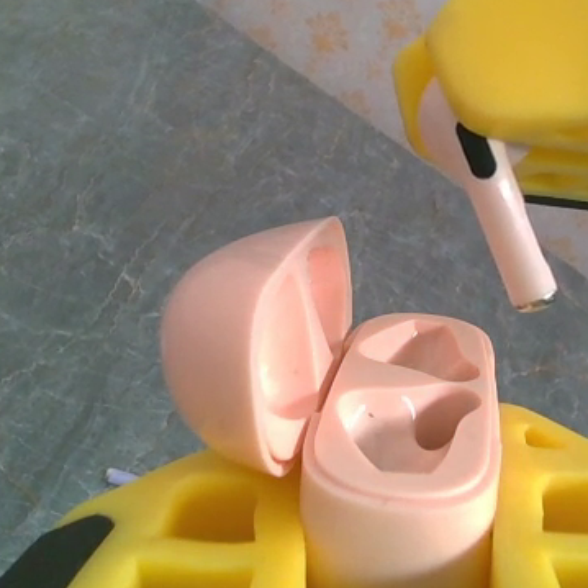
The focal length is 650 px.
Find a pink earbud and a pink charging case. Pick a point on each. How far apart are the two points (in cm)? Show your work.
Pink earbud: at (505, 225), depth ≈ 7.6 cm
Pink charging case: at (400, 446), depth ≈ 7.3 cm
Gap in the image plane ≈ 2.8 cm
Depth gap = 7.6 - 7.3 = 0.3 cm
Straight-line distance = √(gap in the image plane² + depth gap²) = √(2.8² + 0.3²) = 2.8 cm
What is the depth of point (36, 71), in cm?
48.4
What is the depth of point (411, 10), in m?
0.688
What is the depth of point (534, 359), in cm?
50.1
